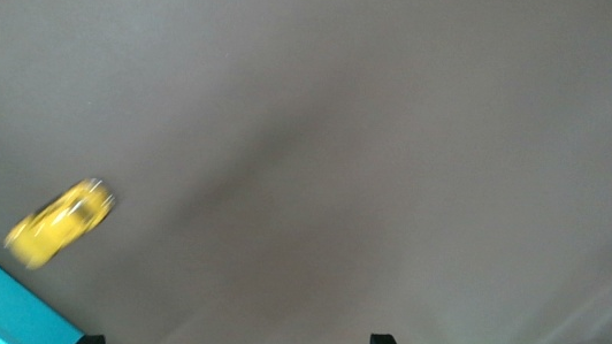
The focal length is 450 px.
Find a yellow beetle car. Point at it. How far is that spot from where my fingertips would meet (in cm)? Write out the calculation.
Where the fingertips would meet: pixel (239, 342), depth ≈ 16.4 cm
Yellow beetle car: pixel (70, 215), depth ≈ 46.5 cm
Forward = object depth - fingertip depth = 46.5 - 16.4 = 30.1 cm
Right of the fingertips ≈ -19.5 cm
Down from the fingertips ≈ -1.9 cm
Total distance = √(forward² + right² + down²) = √(30.1² + (-19.5)² + (-1.9)²) = 35.9 cm
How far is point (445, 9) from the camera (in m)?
0.50
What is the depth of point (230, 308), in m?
0.55
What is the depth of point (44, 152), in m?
0.46
